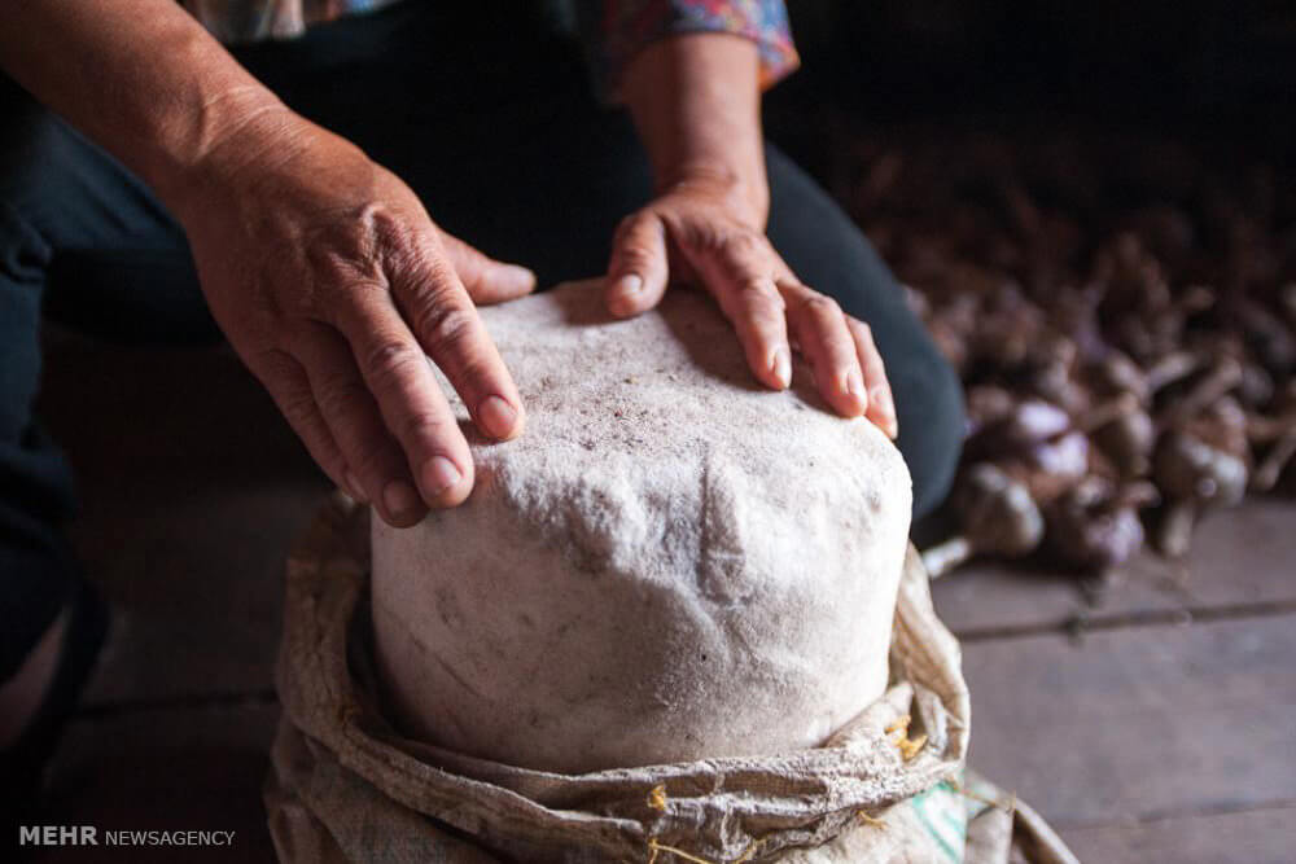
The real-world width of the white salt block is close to 25cm.
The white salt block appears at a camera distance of 74cm.
